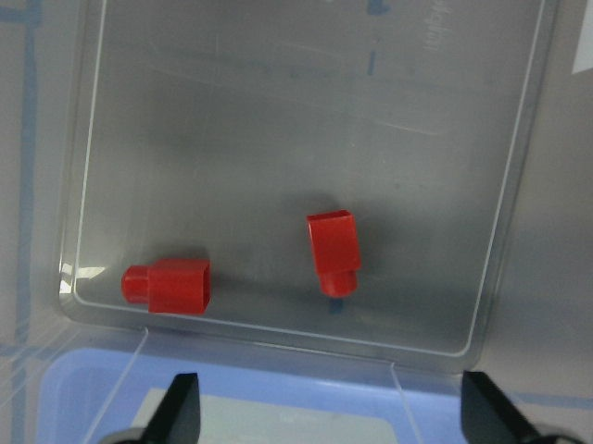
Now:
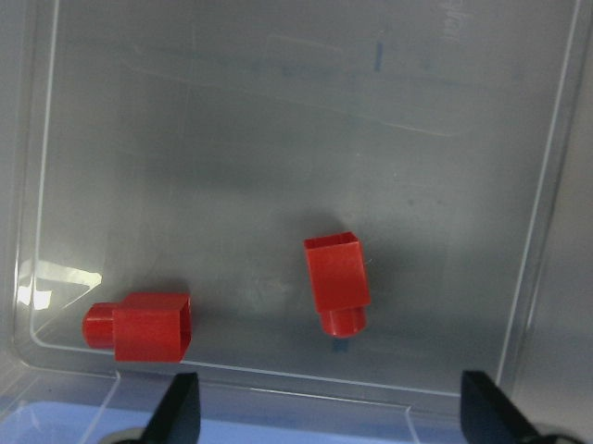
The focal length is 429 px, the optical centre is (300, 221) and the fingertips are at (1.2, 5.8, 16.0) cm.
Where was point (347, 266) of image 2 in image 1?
[343, 236]
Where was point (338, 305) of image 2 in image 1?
[335, 269]
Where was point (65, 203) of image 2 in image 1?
[105, 181]
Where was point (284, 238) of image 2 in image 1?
[289, 214]
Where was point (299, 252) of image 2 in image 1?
[302, 227]
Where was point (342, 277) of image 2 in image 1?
[338, 244]
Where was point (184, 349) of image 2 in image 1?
[206, 304]
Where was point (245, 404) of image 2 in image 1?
[254, 356]
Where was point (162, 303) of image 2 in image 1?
[188, 266]
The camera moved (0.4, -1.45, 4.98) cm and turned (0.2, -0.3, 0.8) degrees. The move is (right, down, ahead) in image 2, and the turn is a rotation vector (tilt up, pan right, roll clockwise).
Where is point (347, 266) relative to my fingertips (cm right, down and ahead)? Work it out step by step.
Same point in image 1: (343, 236)
Lens distortion: small
Corrected for the turn = (343, 236) rotated by (-0.2, 0.3, -0.8) degrees = (345, 237)
Shift in y = 237 − 266 = -29 px
Pixels from centre = 237 − 221 = 16 px
Depth = (focal length × move down − pixels from centre × move ahead) / shift = (429 × (-1.45) − 16 × 4.98) / (-29) = (-622.05 − 79.68) / (-29) = -701.73 / (-29) = 24.2 cm
Right of the camera = (x − centre x) × depth / focal length = (347 − 300) × 24.2 / 429 = 2.7 cm
Down from the camera = (y − centre y) × depth / focal length = (266 − 221) × 24.2 / 429 = 2.5 cm
From the fingertips = (right, down, depth) − fingertips = (2.7, 2.5, 24.2) − (1.2, 5.8, 16.0) = (1.5, -3.3, 8.2) cm
Between the fingers? no
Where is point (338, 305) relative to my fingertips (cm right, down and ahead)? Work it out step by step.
Same point in image 1: (335, 269)
Lens distortion: small
Corrected for the turn = (335, 269) rotated by (-0.2, 0.3, -0.8) degrees = (338, 270)
Shift in y = 270 − 305 = -35 px
Pixels from centre = 270 − 221 = 49 px
Depth = (focal length × move down − pixels from centre × move ahead) / shift = (429 × (-1.45) − 49 × 4.98) / (-35) = (-622.05 − 244.02) / (-35) = -866.07 / (-35) = 24.7 cm
Right of the camera = (x − centre x) × depth / focal length = (338 − 300) × 24.7 / 429 = 2.2 cm
Down from the camera = (y − centre y) × depth / focal length = (305 − 221) × 24.7 / 429 = 4.8 cm
From the fingertips = (right, down, depth) − fingertips = (2.2, 4.8, 24.7) − (1.2, 5.8, 16.0) = (1.0, -1.0, 8.7) cm
Between the fingers? no
